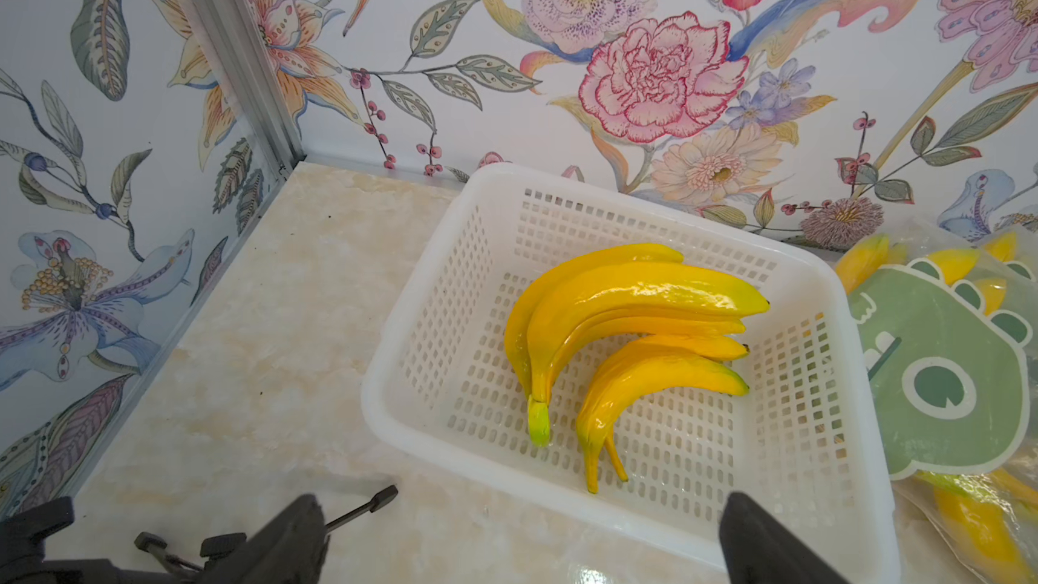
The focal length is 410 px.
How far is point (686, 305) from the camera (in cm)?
30.8
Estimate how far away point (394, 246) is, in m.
0.463
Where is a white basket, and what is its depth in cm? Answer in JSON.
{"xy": [641, 524], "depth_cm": 24.1}
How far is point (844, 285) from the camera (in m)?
0.380
